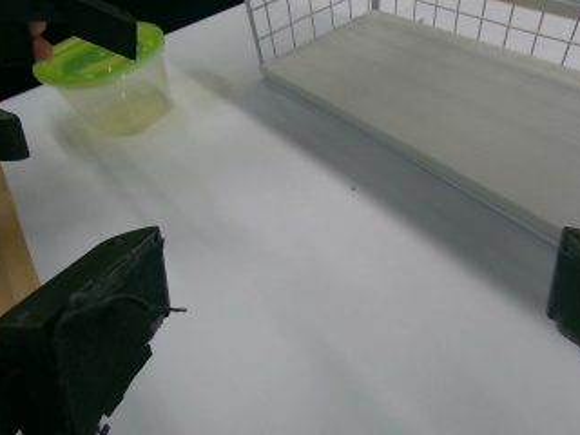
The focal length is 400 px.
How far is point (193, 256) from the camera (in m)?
0.250
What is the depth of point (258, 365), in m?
0.200
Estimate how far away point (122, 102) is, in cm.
32.0
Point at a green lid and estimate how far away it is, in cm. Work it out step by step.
Position in the image: (84, 66)
Edges: (35, 72), (162, 44)
Size in the image = √((162 − 35)² + (72 − 44)²) = 130 px
Real size ≈ 10.0 cm
Depth = focal length × real size ÷ size in the image = 400 × 10.0 ÷ 130 = 30.8 cm
